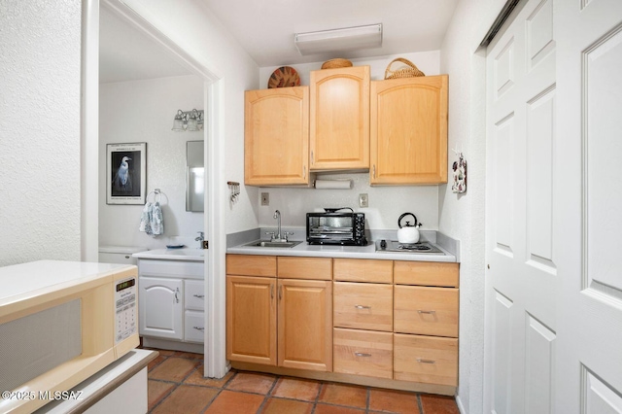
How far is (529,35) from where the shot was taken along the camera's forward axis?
1131 millimetres

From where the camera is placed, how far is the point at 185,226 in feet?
9.63

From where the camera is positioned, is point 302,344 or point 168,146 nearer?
point 302,344

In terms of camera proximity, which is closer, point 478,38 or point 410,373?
point 478,38

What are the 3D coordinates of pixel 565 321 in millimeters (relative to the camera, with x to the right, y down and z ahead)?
(719, 323, 836)

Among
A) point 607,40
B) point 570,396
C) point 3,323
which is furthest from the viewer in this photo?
point 570,396

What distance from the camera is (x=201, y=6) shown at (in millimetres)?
1925

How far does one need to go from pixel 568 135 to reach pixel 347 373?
1864 mm

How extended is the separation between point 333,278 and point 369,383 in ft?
2.47

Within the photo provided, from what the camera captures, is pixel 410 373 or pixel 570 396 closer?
pixel 570 396

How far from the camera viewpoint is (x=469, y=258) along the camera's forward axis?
164 cm

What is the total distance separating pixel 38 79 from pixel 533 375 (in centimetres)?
201

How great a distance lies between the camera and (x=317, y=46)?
232cm

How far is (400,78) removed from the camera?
2248 millimetres

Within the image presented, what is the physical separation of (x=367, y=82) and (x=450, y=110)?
2.11 feet

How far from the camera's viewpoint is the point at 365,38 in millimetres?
2199

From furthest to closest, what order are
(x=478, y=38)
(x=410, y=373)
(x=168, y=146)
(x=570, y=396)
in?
(x=168, y=146) → (x=410, y=373) → (x=478, y=38) → (x=570, y=396)

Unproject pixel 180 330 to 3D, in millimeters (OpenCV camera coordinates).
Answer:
(-1080, 1024, 2441)

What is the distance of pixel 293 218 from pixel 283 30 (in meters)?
1.54

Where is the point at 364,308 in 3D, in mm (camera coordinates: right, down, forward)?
(364, 686, 1996)

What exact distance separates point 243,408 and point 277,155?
180cm

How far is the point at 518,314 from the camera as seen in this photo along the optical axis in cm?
121

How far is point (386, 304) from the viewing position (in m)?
1.96
